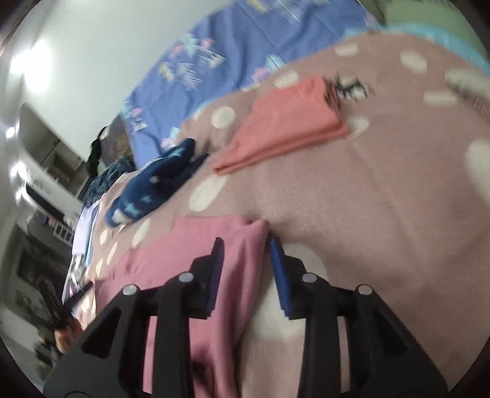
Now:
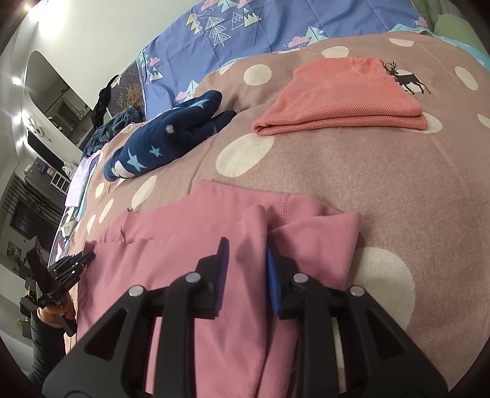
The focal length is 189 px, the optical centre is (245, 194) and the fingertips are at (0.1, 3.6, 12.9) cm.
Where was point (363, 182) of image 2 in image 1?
[282, 197]
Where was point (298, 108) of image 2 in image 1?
[247, 146]
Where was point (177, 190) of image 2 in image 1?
[164, 227]
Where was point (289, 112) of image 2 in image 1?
[240, 151]
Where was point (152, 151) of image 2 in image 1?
[144, 198]
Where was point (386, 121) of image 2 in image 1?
[311, 139]
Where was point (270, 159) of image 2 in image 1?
[224, 193]
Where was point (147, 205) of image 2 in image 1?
[144, 242]
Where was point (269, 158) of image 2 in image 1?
[223, 192]
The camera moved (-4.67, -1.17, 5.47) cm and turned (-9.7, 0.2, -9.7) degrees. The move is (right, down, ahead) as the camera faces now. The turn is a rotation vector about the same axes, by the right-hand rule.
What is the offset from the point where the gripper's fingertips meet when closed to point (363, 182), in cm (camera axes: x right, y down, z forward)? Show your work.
In image 1: (282, 197)
Lens distortion: too large to triangulate
Estimated depth ≈ 11.2 cm
Right of the camera ≈ 8.2 cm
Down from the camera ≈ -0.8 cm
From the fingertips = (right, down, depth) - fingertips = (8.2, -0.8, 11.2) - (0.1, 3.6, 12.9) = (8.1, -4.4, -1.7) cm
Is that point where the fingertips would close? no
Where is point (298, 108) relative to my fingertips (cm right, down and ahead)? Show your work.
In image 1: (247, 146)
Lens distortion: too large to triangulate
Estimated depth ≈ 18.9 cm
Right of the camera ≈ 5.9 cm
Down from the camera ≈ -9.6 cm
From the fingertips = (right, down, depth) - fingertips = (5.9, -9.6, 18.9) - (0.1, 3.6, 12.9) = (5.8, -13.2, 6.0) cm
Is that point where the fingertips would close? no
